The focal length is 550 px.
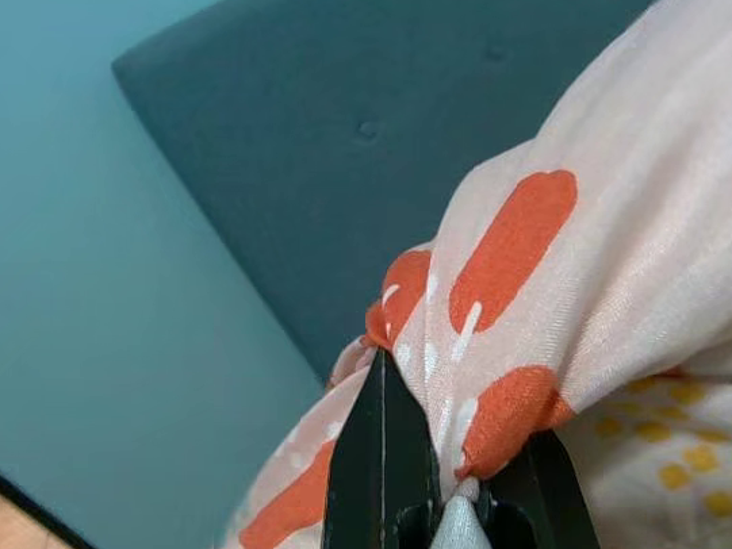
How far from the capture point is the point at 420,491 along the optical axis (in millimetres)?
69

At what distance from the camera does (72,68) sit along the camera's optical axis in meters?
0.602

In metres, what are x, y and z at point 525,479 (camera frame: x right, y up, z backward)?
(0.021, -0.026, -0.070)

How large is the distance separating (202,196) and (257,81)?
0.151 metres

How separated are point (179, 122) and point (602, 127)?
59.5 cm

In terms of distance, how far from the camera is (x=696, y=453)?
9.5 centimetres

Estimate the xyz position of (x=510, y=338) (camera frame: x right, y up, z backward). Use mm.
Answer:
(19, -8, -72)

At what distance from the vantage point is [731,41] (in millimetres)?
76

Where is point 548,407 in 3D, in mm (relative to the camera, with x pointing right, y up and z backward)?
(24, -17, -71)

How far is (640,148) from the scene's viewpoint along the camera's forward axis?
0.075 meters

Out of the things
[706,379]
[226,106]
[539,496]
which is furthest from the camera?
[226,106]

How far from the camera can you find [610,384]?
70 millimetres

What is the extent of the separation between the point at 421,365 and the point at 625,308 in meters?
0.030

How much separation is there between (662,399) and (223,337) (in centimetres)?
73.9

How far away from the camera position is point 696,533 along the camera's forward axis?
9.5 cm

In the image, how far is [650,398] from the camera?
0.093m

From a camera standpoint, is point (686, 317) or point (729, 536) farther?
point (729, 536)

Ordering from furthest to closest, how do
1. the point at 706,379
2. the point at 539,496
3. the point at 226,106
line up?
the point at 226,106, the point at 706,379, the point at 539,496

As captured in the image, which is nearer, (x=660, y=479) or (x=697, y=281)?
(x=697, y=281)

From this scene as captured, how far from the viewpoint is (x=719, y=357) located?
8.2cm

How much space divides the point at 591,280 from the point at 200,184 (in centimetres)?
61.7

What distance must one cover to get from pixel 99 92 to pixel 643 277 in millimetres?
673
